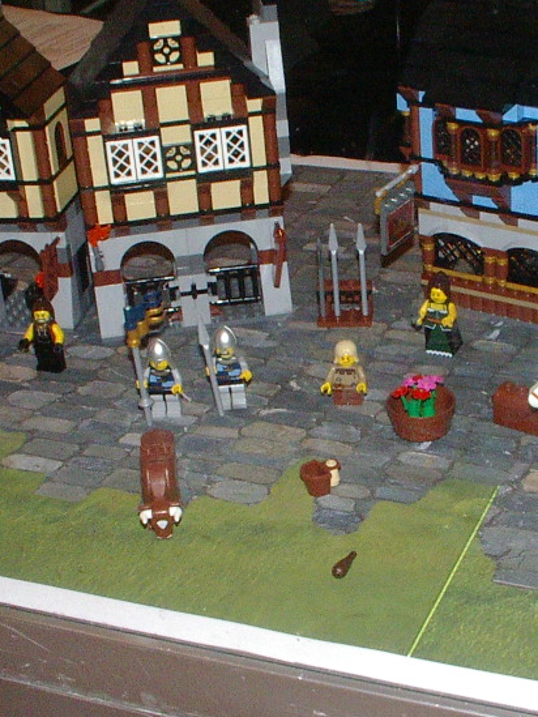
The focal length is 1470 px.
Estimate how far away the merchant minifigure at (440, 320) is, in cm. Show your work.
Opposite edges: (438, 274), (449, 356)
Actual size ≈ 4.7 cm
Size in the image = √((449 - 438)² + (356 - 274)²) = 83 px
Depth = focal length · actual size / size in the image = 1470 · 4.7 / 83 = 83.2 cm
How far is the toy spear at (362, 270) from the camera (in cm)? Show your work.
Opposite edges: (360, 222), (363, 316)
Actual size ≈ 5.5 cm
Size in the image = √((363 - 360)² + (316 - 222)²) = 94 px
Depth = focal length · actual size / size in the image = 1470 · 5.5 / 94 = 86.0 cm
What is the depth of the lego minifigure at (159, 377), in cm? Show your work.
Opposite edges: (150, 338), (176, 418)
Actual size ≈ 4.4 cm
Size in the image = √((176 - 150)² + (418 - 338)²) = 84 px
Depth = focal length · actual size / size in the image = 1470 · 4.4 / 84 = 77.0 cm
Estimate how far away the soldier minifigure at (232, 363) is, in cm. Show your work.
Opposite edges: (218, 326), (242, 409)
Actual size ≈ 4.6 cm
Size in the image = √((242 - 218)² + (409 - 326)²) = 86 px
Depth = focal length · actual size / size in the image = 1470 · 4.6 / 86 = 78.6 cm
